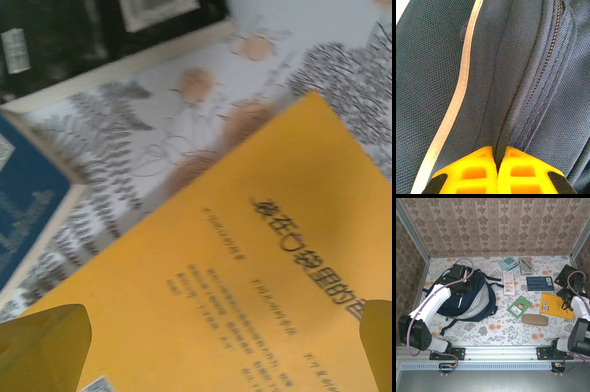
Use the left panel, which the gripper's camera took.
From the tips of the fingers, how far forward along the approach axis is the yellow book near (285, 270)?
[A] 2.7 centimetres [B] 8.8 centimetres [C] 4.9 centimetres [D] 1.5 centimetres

C

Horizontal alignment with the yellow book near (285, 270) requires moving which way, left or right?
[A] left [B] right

B

